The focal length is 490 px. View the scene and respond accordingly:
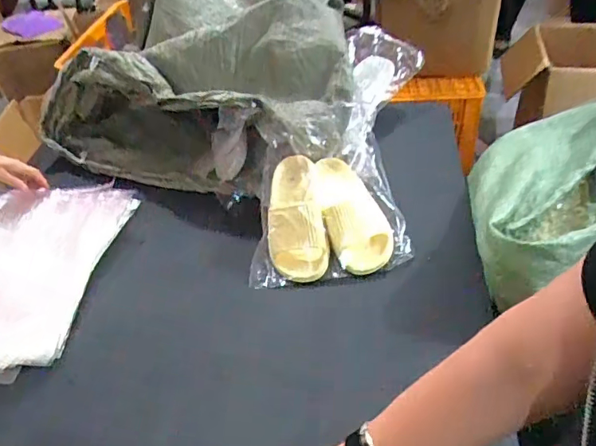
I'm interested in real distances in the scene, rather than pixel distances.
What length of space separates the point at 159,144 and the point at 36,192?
0.264 m

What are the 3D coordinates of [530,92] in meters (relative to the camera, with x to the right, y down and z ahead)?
(0.924, -0.518, 1.951)

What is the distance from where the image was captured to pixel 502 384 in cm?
40.5

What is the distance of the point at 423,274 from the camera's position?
831 mm

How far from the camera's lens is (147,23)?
1.169 meters

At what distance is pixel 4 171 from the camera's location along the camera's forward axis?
0.952 metres

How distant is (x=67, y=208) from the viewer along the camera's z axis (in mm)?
961

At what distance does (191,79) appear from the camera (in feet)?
3.544

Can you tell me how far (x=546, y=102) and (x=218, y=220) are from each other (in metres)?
1.550

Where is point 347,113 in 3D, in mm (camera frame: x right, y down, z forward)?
(96, -211, 943)

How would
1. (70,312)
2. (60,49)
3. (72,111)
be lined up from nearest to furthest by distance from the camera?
(70,312)
(72,111)
(60,49)

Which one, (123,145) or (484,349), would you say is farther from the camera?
(123,145)

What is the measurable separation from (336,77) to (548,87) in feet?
4.133

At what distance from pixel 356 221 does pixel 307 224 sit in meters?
0.084

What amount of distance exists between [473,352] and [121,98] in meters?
0.900

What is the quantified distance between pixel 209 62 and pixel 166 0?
0.578ft

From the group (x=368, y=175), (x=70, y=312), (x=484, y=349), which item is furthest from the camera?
(x=368, y=175)

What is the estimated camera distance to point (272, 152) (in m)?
0.916

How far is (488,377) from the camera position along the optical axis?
1.357 ft

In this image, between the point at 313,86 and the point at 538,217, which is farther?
the point at 313,86

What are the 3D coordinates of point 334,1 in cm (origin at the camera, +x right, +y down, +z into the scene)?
(9.0, -54.9, 121.8)

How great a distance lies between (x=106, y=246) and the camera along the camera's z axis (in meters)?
0.898

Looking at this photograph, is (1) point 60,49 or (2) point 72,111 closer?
(2) point 72,111
